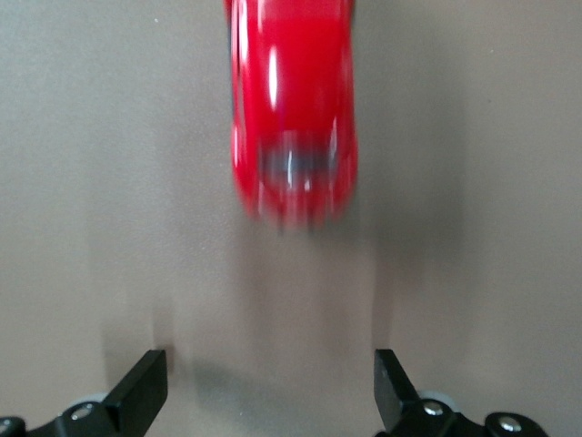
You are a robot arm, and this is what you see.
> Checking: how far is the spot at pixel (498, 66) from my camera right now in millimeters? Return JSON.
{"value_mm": 141}
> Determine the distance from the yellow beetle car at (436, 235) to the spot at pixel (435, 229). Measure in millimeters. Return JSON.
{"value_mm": null}
